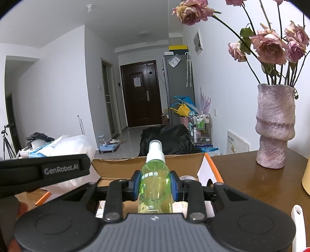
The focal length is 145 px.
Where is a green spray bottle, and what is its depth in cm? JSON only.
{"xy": [156, 186], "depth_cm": 11.2}
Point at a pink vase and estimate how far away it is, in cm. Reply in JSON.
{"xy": [274, 126], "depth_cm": 28.1}
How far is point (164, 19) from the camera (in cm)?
233.8
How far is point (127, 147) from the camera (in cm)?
286.4
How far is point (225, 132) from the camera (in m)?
1.35
